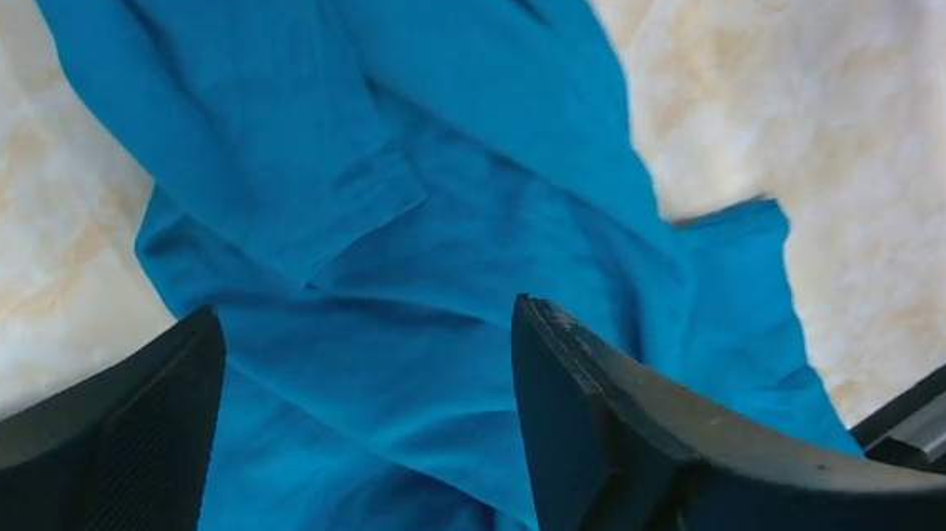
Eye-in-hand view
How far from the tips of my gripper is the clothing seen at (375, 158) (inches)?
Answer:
3.5
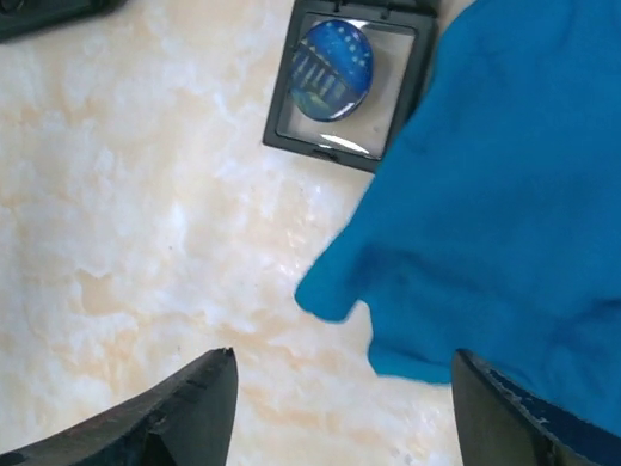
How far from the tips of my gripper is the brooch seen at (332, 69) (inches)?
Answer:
5.6
